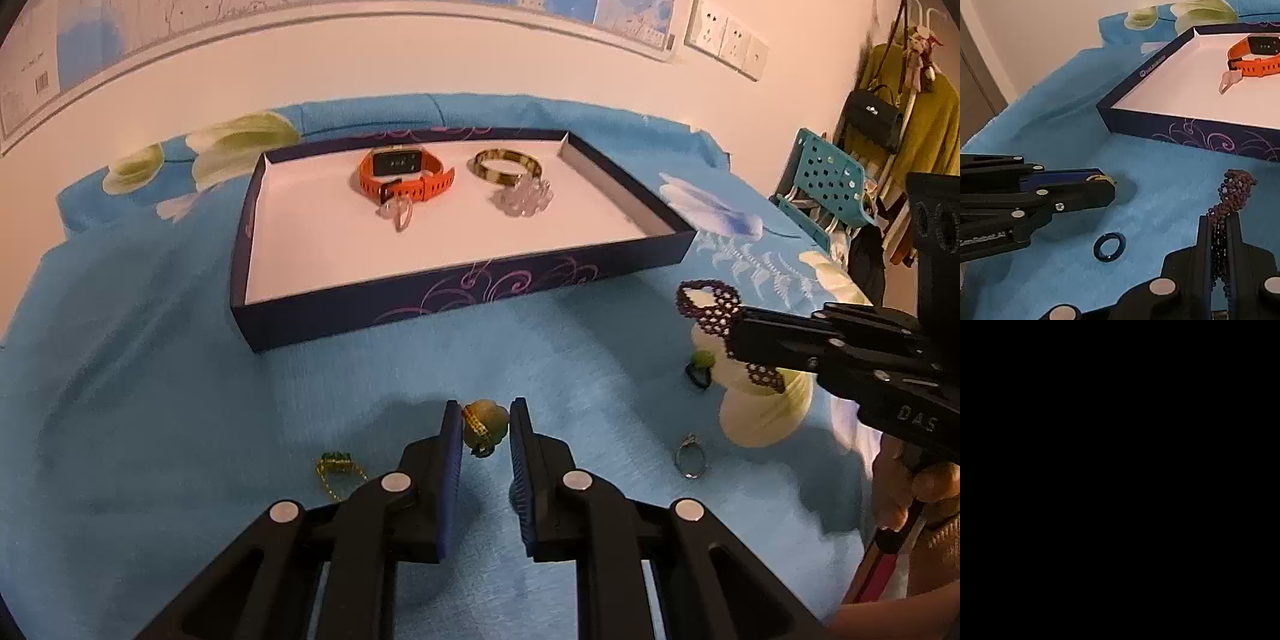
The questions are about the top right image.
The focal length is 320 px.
**Which lies at a shorter distance from the camera: the spot at pixel x=1134, y=58 or the dark blue tray at x=1264, y=152?**
the dark blue tray at x=1264, y=152

**Which lies at a shorter distance from the camera: the spot at pixel x=978, y=188 or the spot at pixel x=1059, y=82?**
the spot at pixel x=978, y=188

**Which lies at a shorter distance from the camera: the spot at pixel x=997, y=295 or the spot at pixel x=989, y=29?**
the spot at pixel x=997, y=295

**Which lies at a shorter distance from the camera: the spot at pixel x=1156, y=316 or the spot at pixel x=1270, y=72?**
the spot at pixel x=1156, y=316

